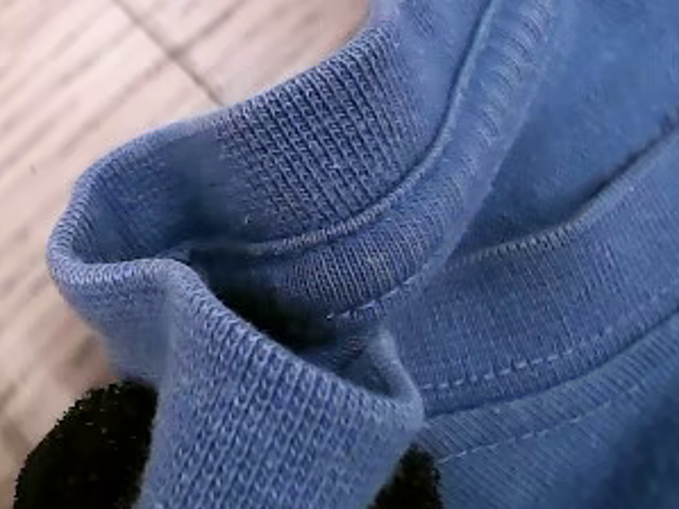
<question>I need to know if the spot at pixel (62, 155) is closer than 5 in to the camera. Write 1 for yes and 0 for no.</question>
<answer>1</answer>
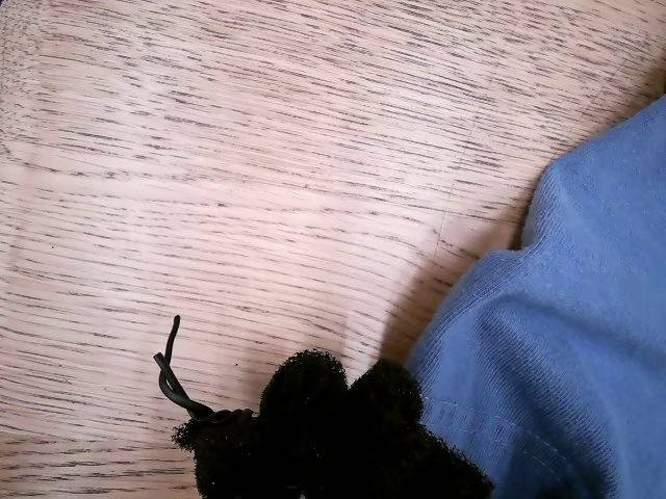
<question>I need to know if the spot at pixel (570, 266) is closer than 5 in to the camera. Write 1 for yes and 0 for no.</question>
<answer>1</answer>
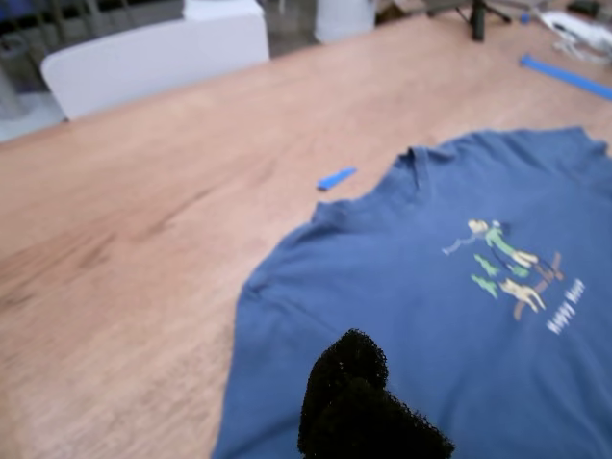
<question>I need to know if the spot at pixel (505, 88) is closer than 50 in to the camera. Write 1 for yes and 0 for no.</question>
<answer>1</answer>
